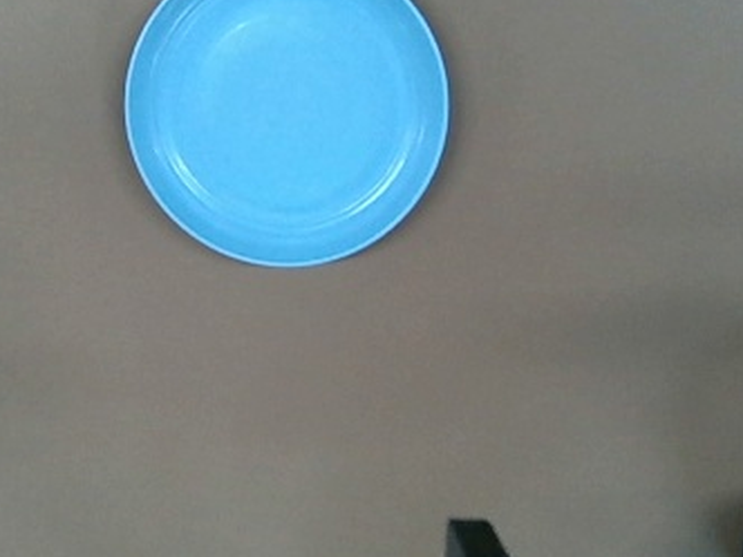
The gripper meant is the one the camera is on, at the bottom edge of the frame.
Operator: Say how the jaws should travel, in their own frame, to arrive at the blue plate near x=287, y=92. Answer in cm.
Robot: You'd move 3.4cm to the right, 9.8cm up and 39.8cm forward.
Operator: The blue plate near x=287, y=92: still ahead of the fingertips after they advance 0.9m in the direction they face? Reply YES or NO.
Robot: NO.
